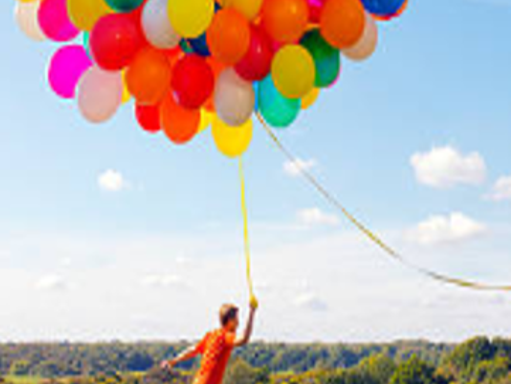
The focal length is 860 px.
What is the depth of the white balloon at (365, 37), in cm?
653.5
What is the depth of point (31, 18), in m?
6.891
